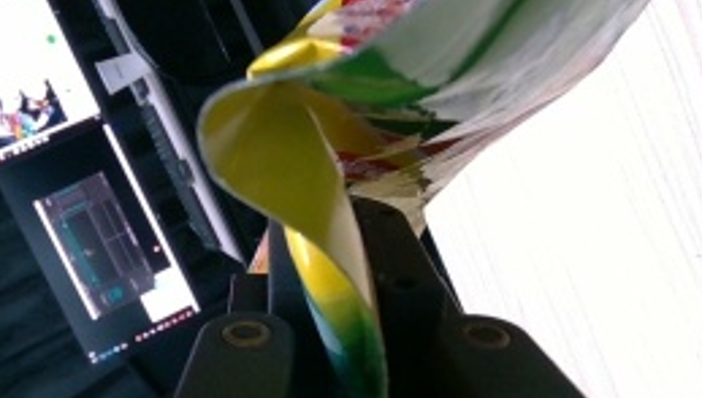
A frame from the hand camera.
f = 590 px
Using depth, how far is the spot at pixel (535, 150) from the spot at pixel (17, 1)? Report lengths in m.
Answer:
1.718 meters
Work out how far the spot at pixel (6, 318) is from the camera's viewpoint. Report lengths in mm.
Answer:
2135 millimeters
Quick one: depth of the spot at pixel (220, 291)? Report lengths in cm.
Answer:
200.0 centimeters
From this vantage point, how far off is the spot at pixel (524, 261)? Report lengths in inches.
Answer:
19.0 inches
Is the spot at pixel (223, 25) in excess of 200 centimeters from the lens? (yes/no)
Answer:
No
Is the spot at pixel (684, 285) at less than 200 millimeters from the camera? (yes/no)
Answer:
No
